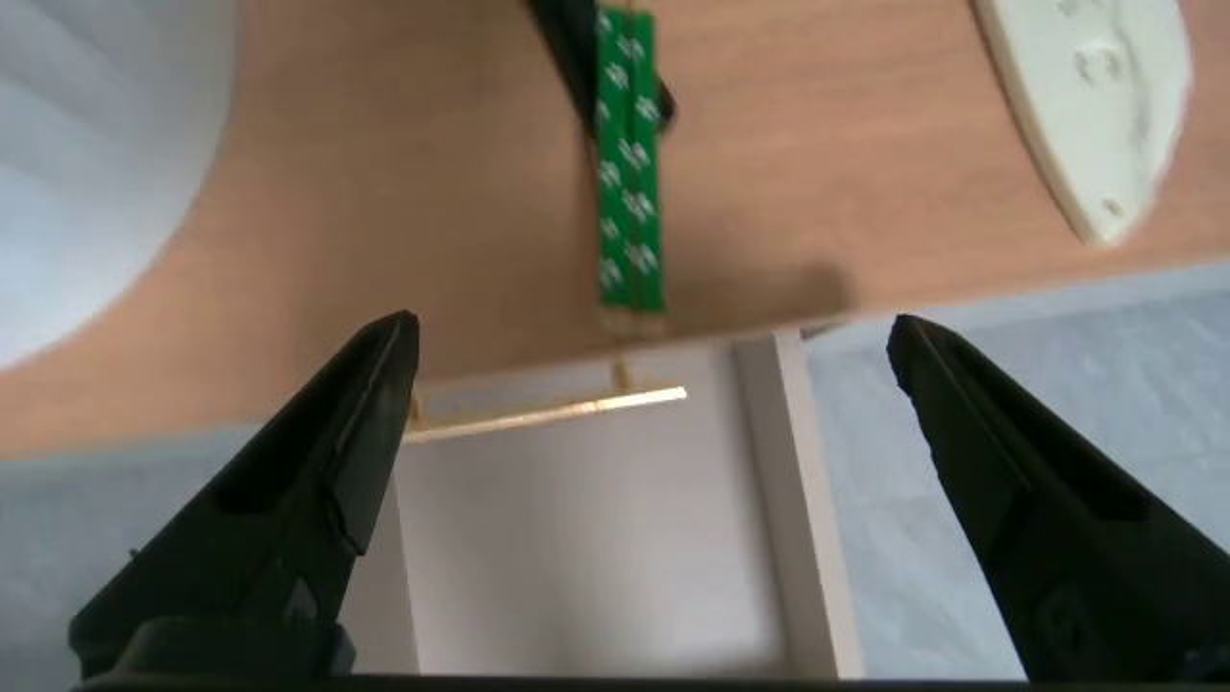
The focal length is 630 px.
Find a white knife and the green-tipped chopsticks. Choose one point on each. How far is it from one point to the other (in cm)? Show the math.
White knife: at (1086, 87), depth ≈ 15.8 cm
Green-tipped chopsticks: at (629, 164), depth ≈ 15.5 cm
Difference in the image plane ≈ 11.8 cm
Depth difference = 15.8 − 15.5 = 0.3 cm
Straight-line distance = √(difference in the image plane² + depth difference²) = √(11.8² + 0.3²) = 11.8 cm
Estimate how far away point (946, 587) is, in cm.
91.4
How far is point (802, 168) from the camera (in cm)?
15.5
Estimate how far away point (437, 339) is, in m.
0.15
